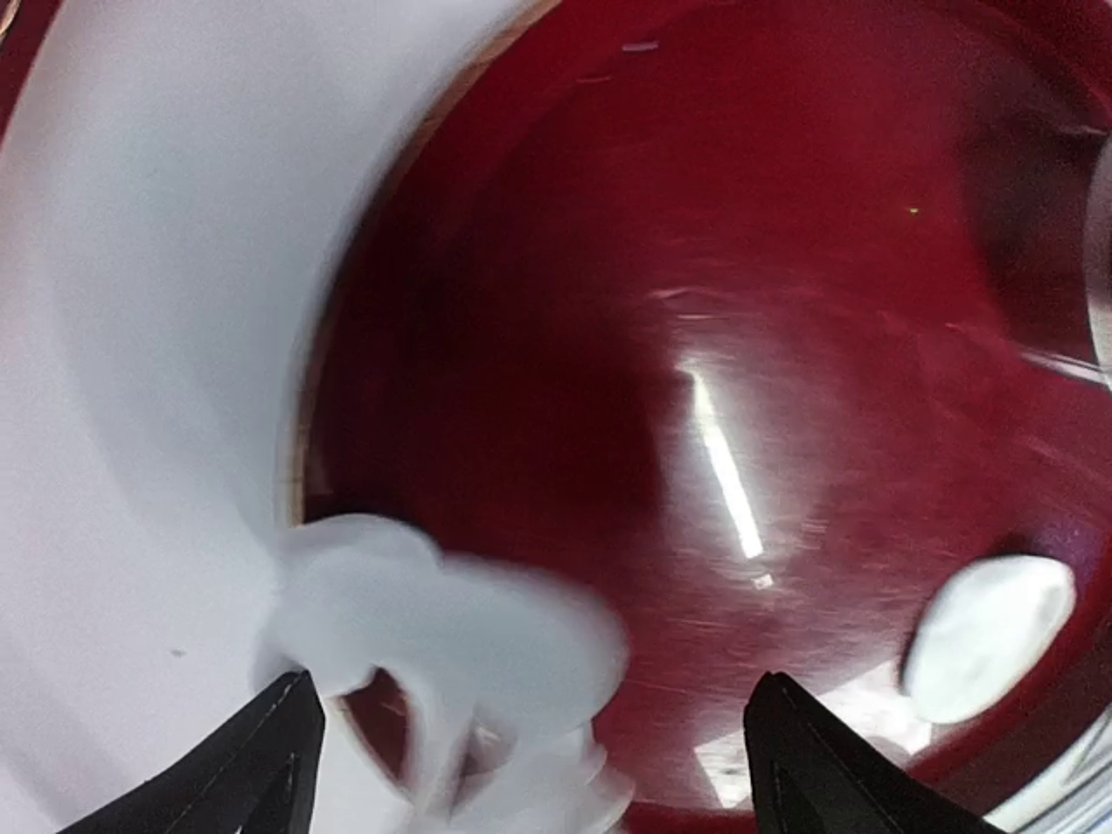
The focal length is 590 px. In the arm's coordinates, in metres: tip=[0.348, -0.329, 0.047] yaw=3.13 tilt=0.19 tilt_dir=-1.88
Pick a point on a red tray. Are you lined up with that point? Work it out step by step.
Red tray: at (695, 226)
Going straight down, the gripper lands at: (538, 641)
Offset right in the image ≈ 0.034 m
Offset up in the image ≈ 0.079 m
Image right, in the arm's axes = (cos(yaw), sin(yaw)) = (cos(3.13), sin(3.13)) = (-1.000, 0.012)
Image up, in the arm's axes = (-sin(yaw), cos(yaw)) = (-0.012, -1.000)
Move = offset right * image right + offset up * image up = 0.034 * (-1.000, 0.012) + 0.079 * (-0.012, -1.000) = (-0.035, -0.079) m
New position = tip + move = (0.348, -0.329) + (-0.035, -0.079) = (0.313, -0.408) m
Distance to move = sqrt((-0.035)^2 + (-0.079)^2) = 0.086 m
Lined up (within 0.02 m)? 0.086 >= 0.02, so no
